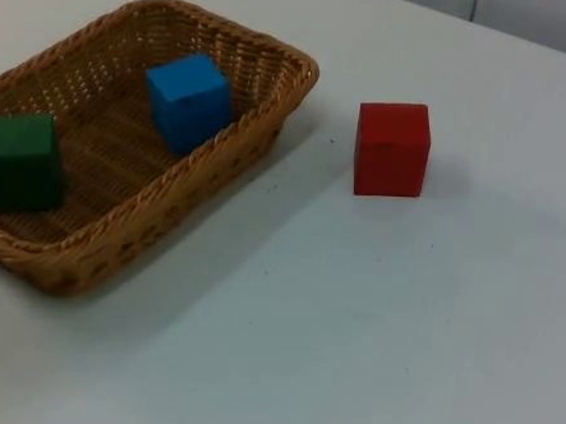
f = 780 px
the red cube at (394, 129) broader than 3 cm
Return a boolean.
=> True
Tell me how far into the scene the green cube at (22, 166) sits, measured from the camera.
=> Roughly 54.5 cm
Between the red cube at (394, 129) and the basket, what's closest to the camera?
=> The red cube
